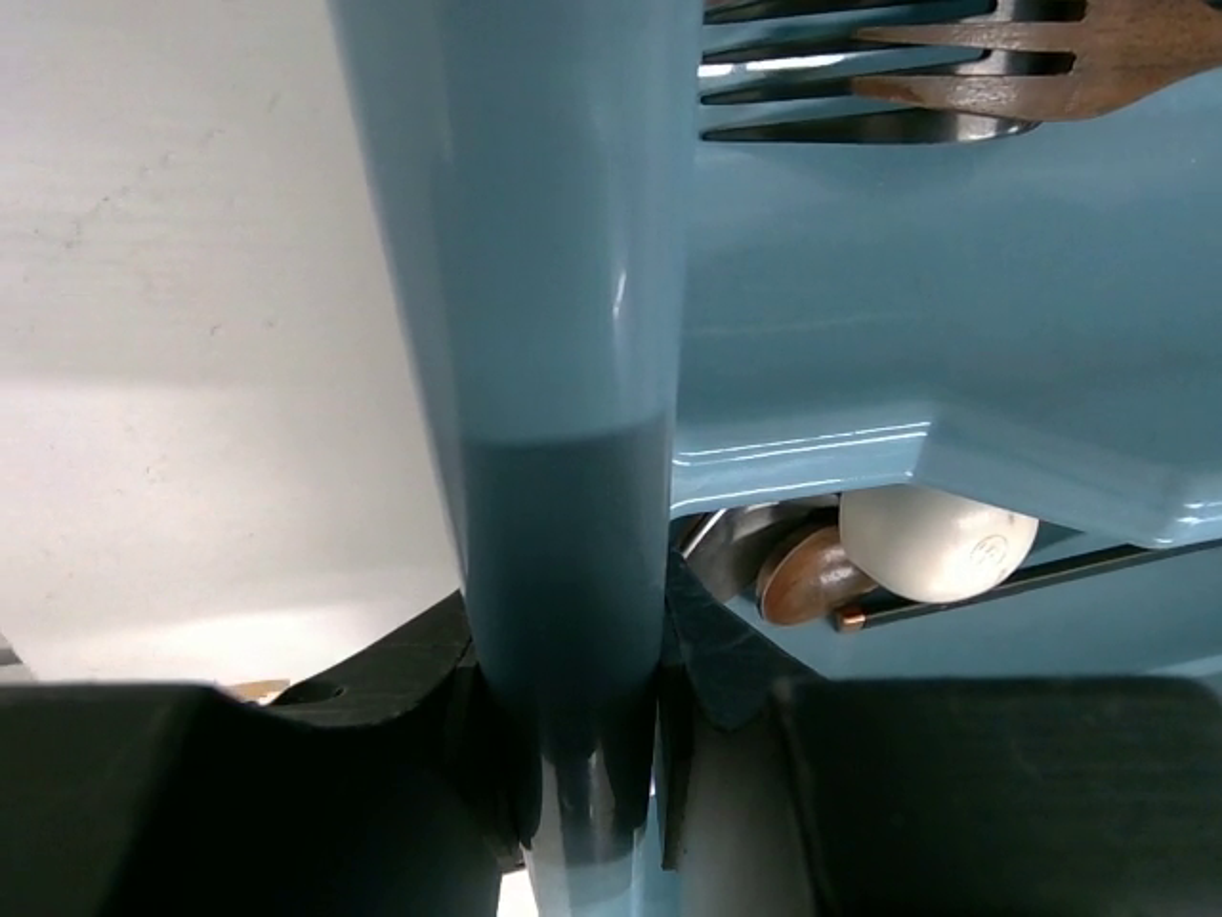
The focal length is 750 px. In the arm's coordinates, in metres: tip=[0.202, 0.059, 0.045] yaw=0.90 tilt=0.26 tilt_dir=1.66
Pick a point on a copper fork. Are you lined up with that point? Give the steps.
Copper fork: pixel (1131, 46)
Where the gripper would land: (561, 435)
Error right in the image ≈ 0.099 m
Error up in the image ≈ 0.083 m
Image right, in the arm's axes = (cos(yaw), sin(yaw)) = (cos(0.90), sin(0.90)) = (0.622, 0.783)
Image up, in the arm's axes = (-sin(yaw), cos(yaw)) = (-0.783, 0.622)
Move = error right * image right + error up * image up = 0.099 * (0.622, 0.783) + 0.083 * (-0.783, 0.622) = (-0.003, 0.129) m
Goal = tip + move = (0.202, 0.059) + (-0.003, 0.129) = (0.199, 0.188) m
Length of the move = sqrt((-0.003)^2 + 0.129^2) = 0.129 m
Lined up (within 0.02 m)? 0.129 >= 0.02, so no
